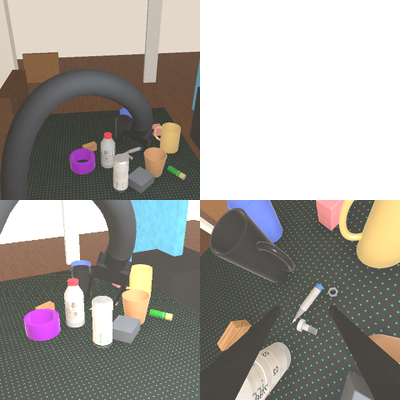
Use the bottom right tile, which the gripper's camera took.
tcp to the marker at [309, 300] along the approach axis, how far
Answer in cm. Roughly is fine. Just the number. 2
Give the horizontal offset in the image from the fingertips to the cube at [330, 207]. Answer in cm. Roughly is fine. 5 to the right
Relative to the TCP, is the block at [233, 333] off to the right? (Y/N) N
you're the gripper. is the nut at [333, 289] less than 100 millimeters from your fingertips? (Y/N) Y
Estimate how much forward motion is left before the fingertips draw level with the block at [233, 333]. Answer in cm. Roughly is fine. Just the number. 2
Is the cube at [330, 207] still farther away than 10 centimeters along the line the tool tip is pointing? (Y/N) N
